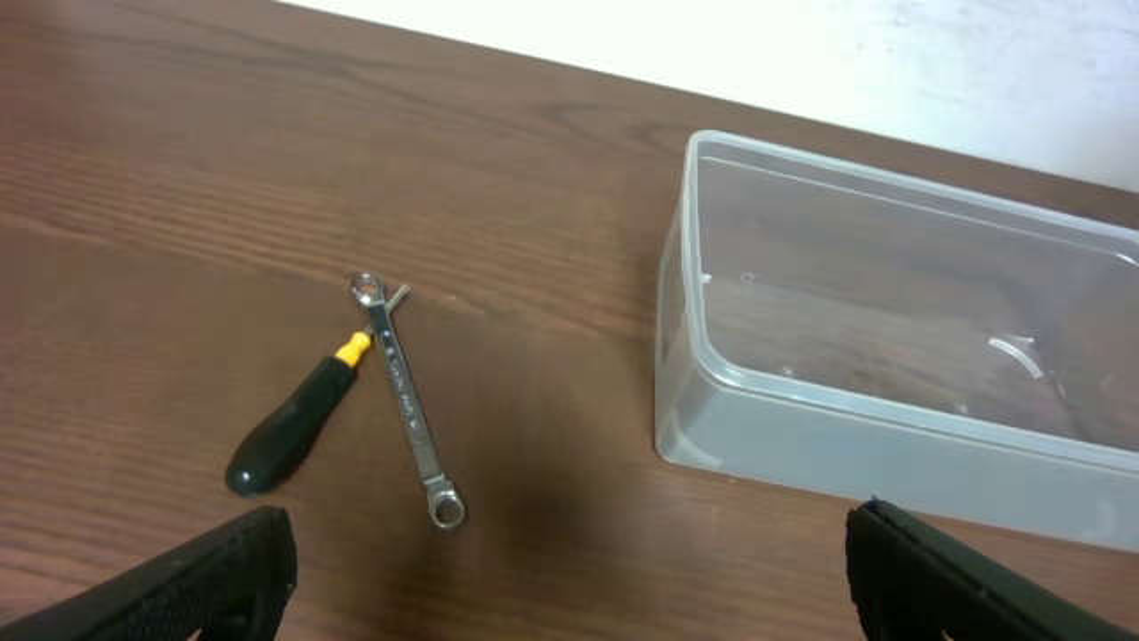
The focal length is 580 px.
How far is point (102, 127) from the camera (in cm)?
42.5
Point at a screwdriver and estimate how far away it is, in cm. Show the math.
Position in the image: (274, 447)
Opposite edges: (233, 491), (355, 369)
Span in the image = sqrt((355 - 233)**2 + (491 - 369)**2) = 173 px
Actual span ~ 8.1 cm
Distance = focal length * actual span / span in the image = 580 * 8.1 / 173 = 27.2 cm
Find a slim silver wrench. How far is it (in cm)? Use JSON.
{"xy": [445, 501], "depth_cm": 27.5}
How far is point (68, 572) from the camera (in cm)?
23.5
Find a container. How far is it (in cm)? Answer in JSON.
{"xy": [899, 310], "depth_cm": 41.8}
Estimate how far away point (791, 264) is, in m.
0.401
